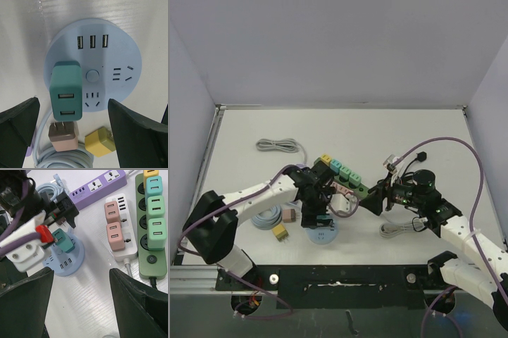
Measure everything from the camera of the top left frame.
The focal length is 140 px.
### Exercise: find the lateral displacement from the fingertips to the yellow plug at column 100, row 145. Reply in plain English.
Approximately 4.3 cm to the right.

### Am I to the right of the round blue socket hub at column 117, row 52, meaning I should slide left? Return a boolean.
false

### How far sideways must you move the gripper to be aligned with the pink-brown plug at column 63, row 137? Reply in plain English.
1.6 cm to the left, roughly.

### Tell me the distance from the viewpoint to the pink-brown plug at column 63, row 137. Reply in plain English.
It's about 20.8 cm away.

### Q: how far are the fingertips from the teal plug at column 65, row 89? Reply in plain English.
4.8 cm from the fingertips.

